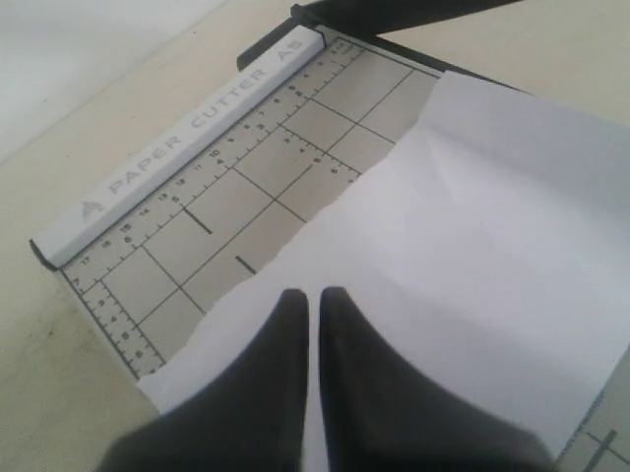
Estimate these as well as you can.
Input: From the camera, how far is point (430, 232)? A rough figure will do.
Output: roughly 17 centimetres
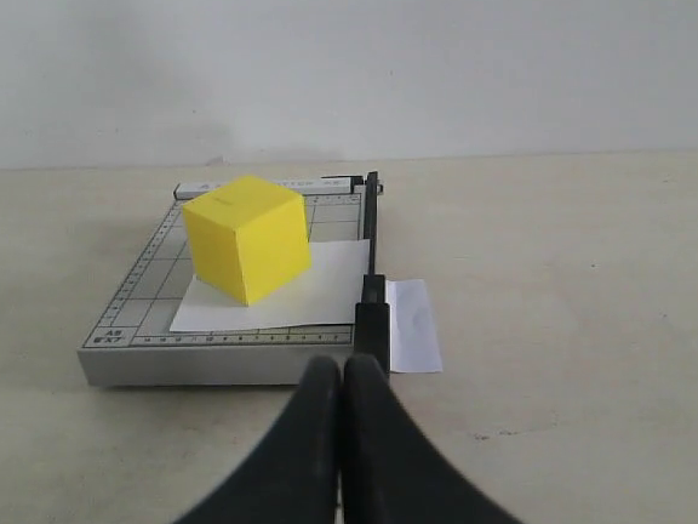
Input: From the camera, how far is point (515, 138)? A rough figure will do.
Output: roughly 65 centimetres
